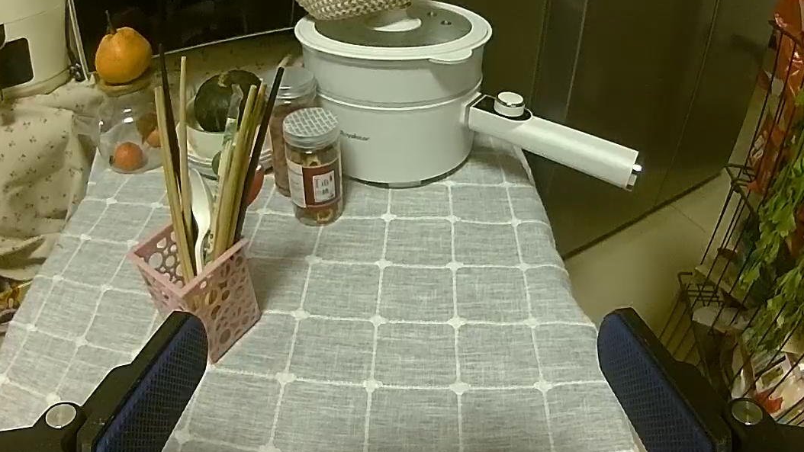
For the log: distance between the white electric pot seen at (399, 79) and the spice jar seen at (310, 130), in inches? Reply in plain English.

I get 4.1 inches.

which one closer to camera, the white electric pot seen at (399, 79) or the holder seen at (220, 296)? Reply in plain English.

That's the holder.

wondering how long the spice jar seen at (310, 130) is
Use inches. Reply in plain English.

Looks like 5.0 inches.

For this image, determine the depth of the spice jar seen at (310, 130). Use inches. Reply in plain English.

About 17.8 inches.

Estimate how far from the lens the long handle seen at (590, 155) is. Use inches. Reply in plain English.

18.2 inches or so.

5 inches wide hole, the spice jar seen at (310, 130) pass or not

yes

